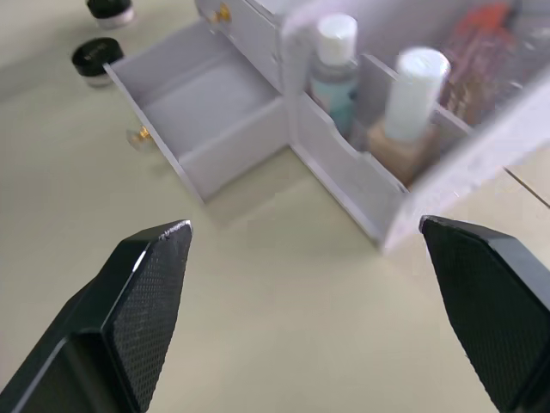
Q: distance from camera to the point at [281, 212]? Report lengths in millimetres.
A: approx. 262 millimetres
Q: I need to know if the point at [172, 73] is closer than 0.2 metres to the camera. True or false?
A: false
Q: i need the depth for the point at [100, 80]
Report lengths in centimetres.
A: approx. 34.5 centimetres
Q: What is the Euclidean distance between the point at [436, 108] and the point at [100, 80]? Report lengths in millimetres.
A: approx. 320 millimetres
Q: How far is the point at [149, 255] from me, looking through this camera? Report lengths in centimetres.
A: approx. 7.1 centimetres
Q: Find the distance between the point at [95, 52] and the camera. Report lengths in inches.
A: approx. 13.5 inches
